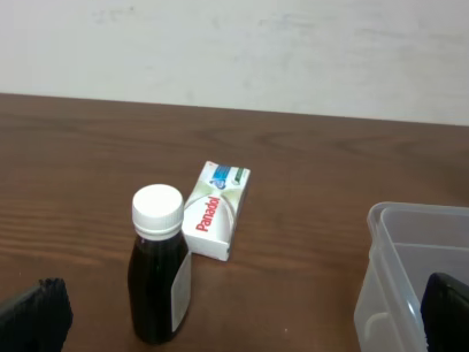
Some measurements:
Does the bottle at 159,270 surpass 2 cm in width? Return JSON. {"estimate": true}
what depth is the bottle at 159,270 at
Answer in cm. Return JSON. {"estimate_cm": 22.3}
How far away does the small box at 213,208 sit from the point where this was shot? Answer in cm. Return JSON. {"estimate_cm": 34.6}
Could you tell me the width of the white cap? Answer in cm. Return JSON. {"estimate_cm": 2.9}
